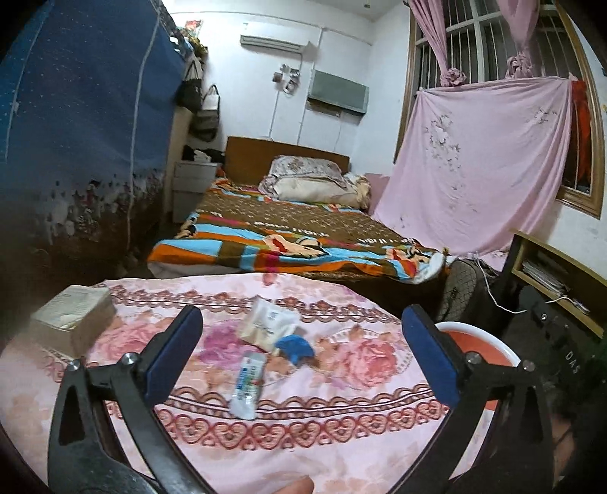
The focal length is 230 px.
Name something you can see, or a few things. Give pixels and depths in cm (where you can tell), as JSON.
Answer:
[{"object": "blue fabric wardrobe", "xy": [75, 133]}, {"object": "long white wrapper", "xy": [247, 383], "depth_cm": 18.8}, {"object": "pink flowered cloth", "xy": [341, 452]}, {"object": "crumpled blue scrap", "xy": [295, 346], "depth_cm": 23.0}, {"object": "white sachet", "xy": [267, 328], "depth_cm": 26.7}, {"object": "striped blanket", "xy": [288, 239], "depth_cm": 101.6}]

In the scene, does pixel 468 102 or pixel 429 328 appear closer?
pixel 429 328

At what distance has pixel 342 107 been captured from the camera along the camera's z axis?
94.40 inches

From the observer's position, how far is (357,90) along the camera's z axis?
2314 mm

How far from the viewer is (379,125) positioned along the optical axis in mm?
2124

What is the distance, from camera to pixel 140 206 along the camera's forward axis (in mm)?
1151

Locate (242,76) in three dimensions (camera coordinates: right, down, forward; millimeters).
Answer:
(-643, -1864, 2081)

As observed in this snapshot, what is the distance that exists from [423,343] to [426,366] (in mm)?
10

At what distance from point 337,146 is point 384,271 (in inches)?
86.47

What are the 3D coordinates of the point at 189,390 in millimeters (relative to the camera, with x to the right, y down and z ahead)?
(-99, 133, 163)

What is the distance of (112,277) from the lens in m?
0.868

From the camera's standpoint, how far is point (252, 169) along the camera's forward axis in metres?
2.383

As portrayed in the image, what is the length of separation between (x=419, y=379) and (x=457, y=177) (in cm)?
142.7

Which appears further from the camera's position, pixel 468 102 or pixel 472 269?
pixel 468 102

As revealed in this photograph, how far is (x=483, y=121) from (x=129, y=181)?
2048 millimetres

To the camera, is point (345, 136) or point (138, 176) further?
point (345, 136)

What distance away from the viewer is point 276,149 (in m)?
2.390

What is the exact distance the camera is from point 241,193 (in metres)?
1.919
